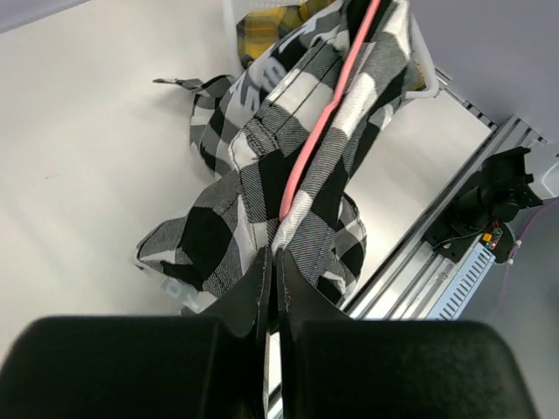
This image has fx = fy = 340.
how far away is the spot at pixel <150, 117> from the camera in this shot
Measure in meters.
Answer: ~0.551 meters
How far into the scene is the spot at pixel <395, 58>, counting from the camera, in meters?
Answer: ~0.185 meters
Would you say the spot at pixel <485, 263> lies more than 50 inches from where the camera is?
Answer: No
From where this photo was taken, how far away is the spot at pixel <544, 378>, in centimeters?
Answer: ~51.4 centimeters
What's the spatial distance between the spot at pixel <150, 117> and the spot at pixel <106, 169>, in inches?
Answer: ~4.5 inches
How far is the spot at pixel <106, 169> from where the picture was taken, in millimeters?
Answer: ~502 millimeters
